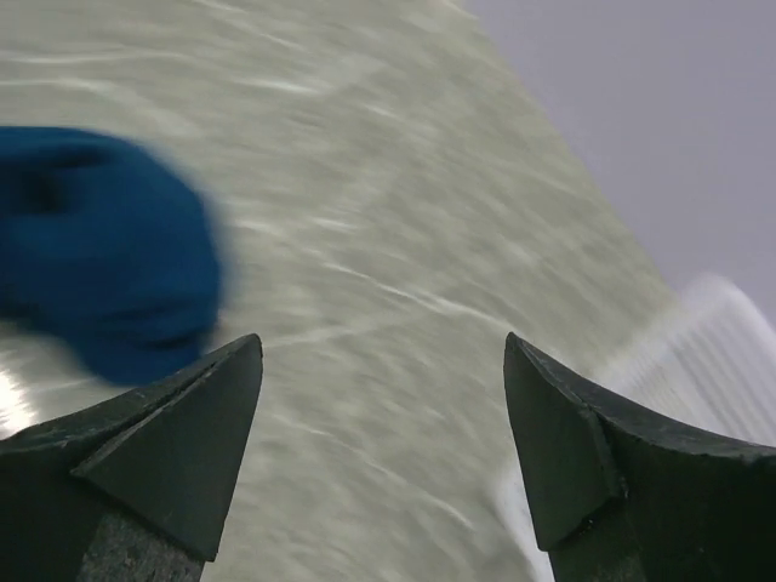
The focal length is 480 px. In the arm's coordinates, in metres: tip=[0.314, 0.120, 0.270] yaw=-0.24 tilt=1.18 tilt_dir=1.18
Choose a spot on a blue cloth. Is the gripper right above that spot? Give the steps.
Blue cloth: pixel (112, 266)
Going straight down, the gripper lands at: (288, 395)
Gap right in the image: about -0.138 m
Gap up in the image: about 0.091 m
Image right, in the arm's axes = (cos(yaw), sin(yaw)) = (cos(-0.24), sin(-0.24)) = (0.971, -0.238)
Image up, in the arm's axes = (-sin(yaw), cos(yaw)) = (0.238, 0.971)
Move = gap right * image right + gap up * image up = -0.138 * (0.971, -0.238) + 0.091 * (0.238, 0.971) = (-0.112, 0.121) m
Goal = tip + move = (0.314, 0.120) + (-0.112, 0.121) = (0.202, 0.241) m
Length of the move = sqrt((-0.112)^2 + 0.121^2) = 0.165 m
Lined up (within 0.02 m)? 0.165 >= 0.02, so no
